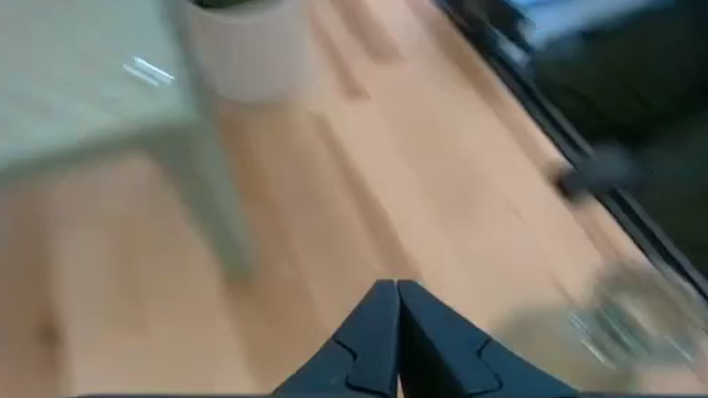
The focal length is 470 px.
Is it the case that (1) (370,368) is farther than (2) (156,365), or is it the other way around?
(2) (156,365)

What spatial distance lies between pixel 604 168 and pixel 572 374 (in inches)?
5.78

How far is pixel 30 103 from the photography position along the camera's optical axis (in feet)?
0.551

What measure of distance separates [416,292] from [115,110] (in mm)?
130

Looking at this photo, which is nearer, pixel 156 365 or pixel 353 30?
pixel 156 365

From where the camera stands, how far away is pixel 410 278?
275mm

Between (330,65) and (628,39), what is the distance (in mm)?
463

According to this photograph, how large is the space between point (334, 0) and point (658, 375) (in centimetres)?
37.5

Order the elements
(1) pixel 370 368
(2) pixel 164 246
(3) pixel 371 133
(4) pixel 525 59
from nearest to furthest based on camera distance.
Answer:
(1) pixel 370 368 → (2) pixel 164 246 → (3) pixel 371 133 → (4) pixel 525 59

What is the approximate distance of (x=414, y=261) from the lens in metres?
0.281

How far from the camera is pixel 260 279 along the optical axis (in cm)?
27.5

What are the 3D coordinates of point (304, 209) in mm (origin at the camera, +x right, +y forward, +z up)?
(-32, 303, -7)

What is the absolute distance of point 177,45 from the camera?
18.3 centimetres

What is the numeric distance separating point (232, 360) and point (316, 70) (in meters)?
0.230

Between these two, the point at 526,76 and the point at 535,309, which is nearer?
the point at 535,309

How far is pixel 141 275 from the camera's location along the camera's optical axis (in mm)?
278

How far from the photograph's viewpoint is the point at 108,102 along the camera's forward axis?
16.8 cm

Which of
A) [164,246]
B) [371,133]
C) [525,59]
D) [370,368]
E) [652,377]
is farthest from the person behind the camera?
[525,59]

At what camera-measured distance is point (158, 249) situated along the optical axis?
0.288 metres

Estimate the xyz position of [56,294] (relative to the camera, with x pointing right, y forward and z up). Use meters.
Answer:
(-0.177, 0.272, -0.057)

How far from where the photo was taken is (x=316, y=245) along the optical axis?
0.287 meters

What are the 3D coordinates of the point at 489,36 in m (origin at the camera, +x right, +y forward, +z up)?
(0.109, 0.379, 0.131)

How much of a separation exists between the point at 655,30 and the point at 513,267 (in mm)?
524
